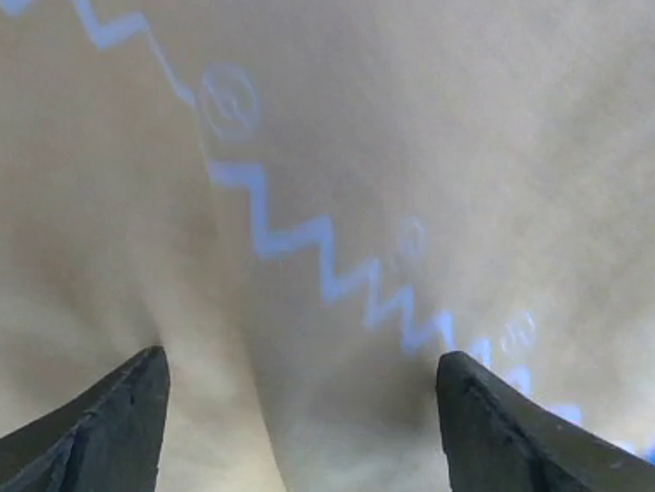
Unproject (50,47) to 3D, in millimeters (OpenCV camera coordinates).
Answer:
(-51, -36, 123)

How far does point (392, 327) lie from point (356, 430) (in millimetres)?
23

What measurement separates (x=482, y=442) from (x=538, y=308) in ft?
0.20

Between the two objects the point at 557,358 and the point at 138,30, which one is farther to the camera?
the point at 557,358

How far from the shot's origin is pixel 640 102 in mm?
150

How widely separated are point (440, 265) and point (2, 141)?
9.1cm

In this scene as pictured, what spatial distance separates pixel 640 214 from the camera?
0.515 ft

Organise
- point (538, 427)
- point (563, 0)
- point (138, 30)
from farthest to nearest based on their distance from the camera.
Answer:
point (563, 0) > point (138, 30) > point (538, 427)

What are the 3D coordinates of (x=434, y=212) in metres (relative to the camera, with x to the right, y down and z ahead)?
(0.022, -0.007, 0.141)

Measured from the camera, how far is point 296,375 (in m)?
0.13

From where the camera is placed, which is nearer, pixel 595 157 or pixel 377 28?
pixel 377 28

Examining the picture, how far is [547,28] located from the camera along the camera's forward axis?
145mm

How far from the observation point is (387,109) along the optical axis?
132 millimetres

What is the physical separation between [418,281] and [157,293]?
2.19 inches

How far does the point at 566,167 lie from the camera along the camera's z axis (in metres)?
0.15

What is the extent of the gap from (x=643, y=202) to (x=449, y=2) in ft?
0.21

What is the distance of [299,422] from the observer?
13.3 centimetres

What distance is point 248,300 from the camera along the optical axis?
130 mm

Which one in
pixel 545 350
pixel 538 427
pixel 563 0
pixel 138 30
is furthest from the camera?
pixel 545 350

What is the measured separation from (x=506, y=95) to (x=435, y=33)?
22mm

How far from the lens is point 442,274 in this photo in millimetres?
147

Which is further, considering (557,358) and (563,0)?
(557,358)

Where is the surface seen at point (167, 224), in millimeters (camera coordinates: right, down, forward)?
(-33, -4, 139)
